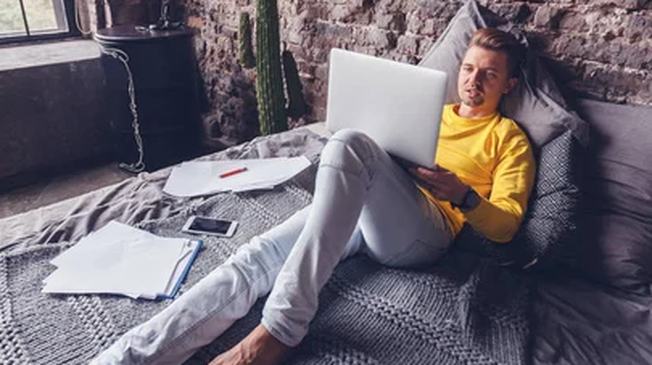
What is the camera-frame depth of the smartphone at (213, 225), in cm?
136.8
